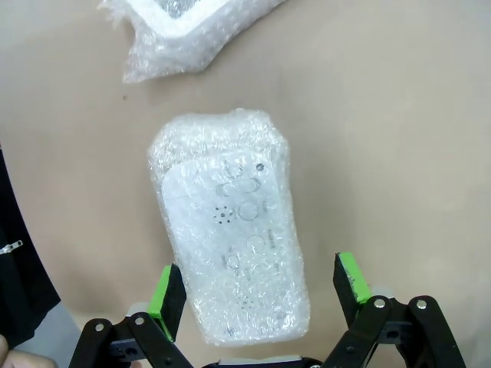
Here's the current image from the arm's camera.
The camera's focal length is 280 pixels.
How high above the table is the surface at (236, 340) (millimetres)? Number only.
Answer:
50
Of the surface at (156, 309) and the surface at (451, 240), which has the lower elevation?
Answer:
surface at (451, 240)
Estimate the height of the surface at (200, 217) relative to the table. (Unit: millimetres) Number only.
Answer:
52
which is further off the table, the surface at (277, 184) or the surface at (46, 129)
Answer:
surface at (277, 184)
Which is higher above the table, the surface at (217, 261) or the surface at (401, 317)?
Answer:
surface at (401, 317)
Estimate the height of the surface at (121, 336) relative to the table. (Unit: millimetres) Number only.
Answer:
134
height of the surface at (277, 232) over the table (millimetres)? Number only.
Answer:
51
